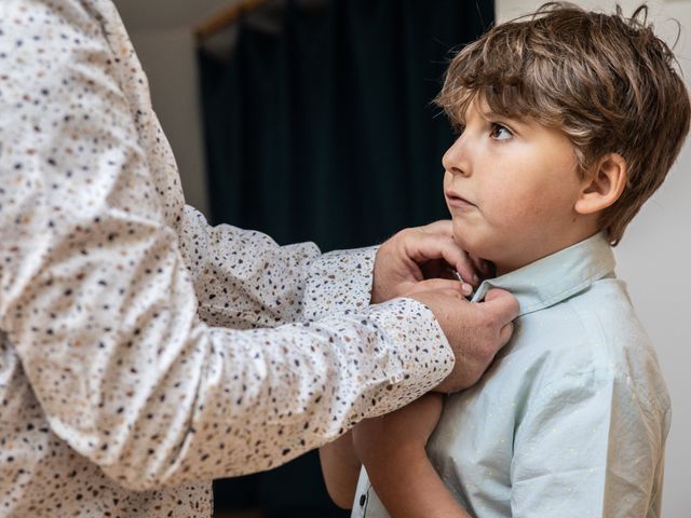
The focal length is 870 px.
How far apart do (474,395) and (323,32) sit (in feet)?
5.25

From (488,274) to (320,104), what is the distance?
139 cm

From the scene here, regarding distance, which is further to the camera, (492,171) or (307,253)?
(307,253)

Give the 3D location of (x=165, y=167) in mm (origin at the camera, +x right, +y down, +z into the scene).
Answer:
(-163, -83, 784)

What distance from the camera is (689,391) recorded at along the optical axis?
1.50m

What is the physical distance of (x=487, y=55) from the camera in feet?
3.40

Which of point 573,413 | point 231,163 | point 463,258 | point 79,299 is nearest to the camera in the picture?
point 79,299

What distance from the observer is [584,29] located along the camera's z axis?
1008 millimetres

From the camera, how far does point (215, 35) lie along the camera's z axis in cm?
285

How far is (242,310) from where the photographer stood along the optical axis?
1.10 metres

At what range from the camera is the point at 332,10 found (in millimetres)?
2352

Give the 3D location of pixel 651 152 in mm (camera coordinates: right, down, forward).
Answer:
(363, -126, 1027)

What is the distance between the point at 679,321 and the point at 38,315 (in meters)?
1.18

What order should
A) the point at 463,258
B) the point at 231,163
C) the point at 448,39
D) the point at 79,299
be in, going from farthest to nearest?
the point at 231,163
the point at 448,39
the point at 463,258
the point at 79,299

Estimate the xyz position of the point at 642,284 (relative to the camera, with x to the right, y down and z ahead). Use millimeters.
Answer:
(522, 45, 1520)

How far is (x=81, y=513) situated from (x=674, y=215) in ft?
3.70

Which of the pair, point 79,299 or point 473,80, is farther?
point 473,80

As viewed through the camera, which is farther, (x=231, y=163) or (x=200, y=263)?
(x=231, y=163)

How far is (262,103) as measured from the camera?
2625 millimetres

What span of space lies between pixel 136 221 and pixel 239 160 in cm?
209

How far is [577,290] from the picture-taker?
40.3 inches

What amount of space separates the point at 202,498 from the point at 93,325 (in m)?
0.31

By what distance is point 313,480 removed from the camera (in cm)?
260
